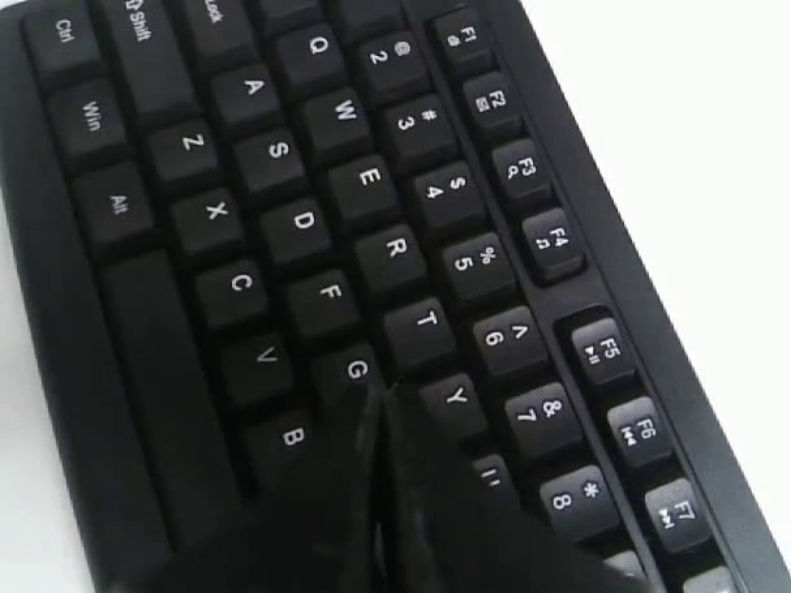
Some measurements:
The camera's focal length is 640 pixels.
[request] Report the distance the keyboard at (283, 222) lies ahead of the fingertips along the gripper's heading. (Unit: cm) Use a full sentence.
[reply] The keyboard at (283, 222) lies ahead of the gripper tips, along the gripper axis, by 4.9cm.
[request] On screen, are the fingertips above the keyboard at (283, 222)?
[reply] No.
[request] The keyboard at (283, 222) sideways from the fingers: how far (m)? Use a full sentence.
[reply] The lateral offset of the keyboard at (283, 222) from the gripper fingertips is 0.023m to the left.
